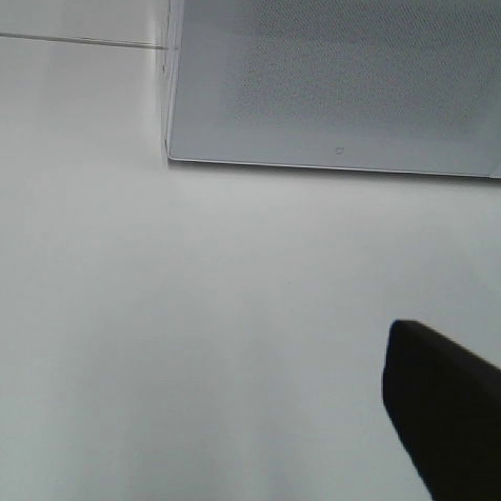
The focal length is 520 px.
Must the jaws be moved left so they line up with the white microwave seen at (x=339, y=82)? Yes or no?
no
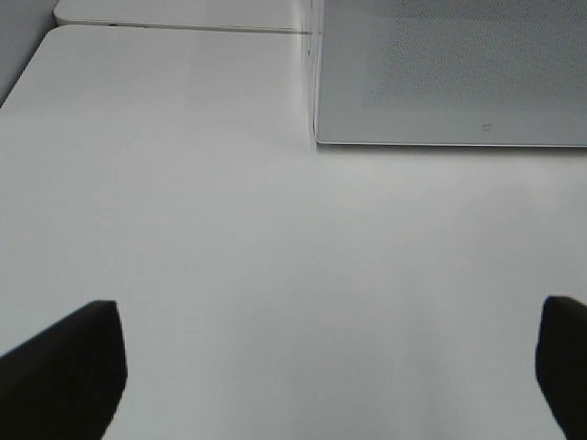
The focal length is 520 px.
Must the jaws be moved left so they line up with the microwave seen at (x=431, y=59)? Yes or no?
no
